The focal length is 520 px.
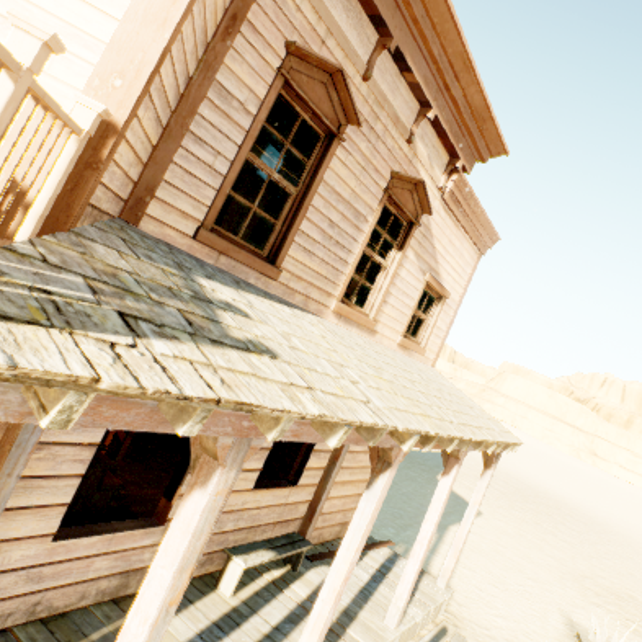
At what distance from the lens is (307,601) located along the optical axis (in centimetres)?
735

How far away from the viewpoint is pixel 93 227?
3734 millimetres

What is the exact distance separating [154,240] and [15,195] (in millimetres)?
1799

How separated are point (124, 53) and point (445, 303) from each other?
7.89 metres

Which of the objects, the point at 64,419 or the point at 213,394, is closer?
the point at 64,419

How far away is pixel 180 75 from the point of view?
409cm

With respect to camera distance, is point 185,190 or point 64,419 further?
point 185,190

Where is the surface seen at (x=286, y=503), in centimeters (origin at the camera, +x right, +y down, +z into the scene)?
(-43, 266, 804)

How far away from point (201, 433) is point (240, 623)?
14.2 ft

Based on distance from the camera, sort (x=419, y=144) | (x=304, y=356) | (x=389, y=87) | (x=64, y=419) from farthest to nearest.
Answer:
(x=419, y=144) → (x=389, y=87) → (x=304, y=356) → (x=64, y=419)

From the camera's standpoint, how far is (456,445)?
6742mm

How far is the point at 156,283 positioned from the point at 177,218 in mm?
1461

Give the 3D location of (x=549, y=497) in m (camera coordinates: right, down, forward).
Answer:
(13.54, 10.33, 29.71)

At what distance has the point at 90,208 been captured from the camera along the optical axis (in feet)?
11.9

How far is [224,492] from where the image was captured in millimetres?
3392

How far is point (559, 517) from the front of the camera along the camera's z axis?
2452cm

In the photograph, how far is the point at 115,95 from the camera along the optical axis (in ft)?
10.6

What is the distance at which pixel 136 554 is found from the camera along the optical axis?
5.99 meters

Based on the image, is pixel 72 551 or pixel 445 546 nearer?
pixel 72 551

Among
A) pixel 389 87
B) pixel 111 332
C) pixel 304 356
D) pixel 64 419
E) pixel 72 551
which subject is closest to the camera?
pixel 64 419

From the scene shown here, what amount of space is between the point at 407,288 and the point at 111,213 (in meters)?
5.41

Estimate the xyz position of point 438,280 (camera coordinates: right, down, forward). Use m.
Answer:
(2.23, -0.78, 9.51)

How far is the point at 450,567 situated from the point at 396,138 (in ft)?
24.6
